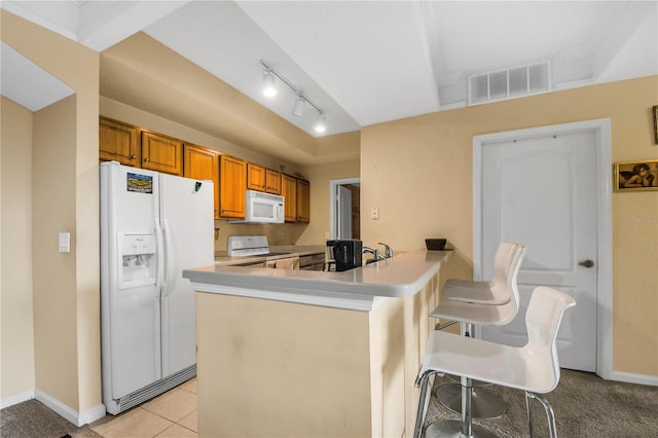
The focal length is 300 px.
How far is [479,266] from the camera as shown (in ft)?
9.23

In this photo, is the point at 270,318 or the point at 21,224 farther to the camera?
the point at 21,224

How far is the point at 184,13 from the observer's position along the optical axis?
1.96 m

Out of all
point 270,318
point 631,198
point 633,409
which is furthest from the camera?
point 631,198

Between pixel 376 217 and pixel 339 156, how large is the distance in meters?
1.58

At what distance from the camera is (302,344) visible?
45.4 inches

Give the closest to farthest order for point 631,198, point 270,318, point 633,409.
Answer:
point 270,318 → point 633,409 → point 631,198

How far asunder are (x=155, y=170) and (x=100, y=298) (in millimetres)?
1209

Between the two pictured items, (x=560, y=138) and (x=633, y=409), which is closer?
(x=633, y=409)

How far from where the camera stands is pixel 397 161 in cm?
319

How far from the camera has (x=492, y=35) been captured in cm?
225

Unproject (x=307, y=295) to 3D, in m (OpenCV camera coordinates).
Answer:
(-0.08, 0.29, 1.13)

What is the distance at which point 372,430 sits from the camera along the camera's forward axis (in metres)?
1.03

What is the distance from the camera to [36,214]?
218 cm

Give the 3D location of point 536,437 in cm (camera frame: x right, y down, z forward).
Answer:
(119, 125, 173)

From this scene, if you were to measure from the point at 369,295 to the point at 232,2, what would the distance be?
6.28ft

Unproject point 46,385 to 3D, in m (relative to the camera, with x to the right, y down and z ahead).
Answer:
(-1.97, 1.16, 2.10)

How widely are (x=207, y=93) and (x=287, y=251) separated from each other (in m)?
2.73

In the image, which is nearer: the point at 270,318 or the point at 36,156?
the point at 270,318

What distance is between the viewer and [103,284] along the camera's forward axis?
202cm

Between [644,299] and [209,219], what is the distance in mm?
3581

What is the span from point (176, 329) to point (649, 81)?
4167mm

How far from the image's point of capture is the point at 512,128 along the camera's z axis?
2.72 meters
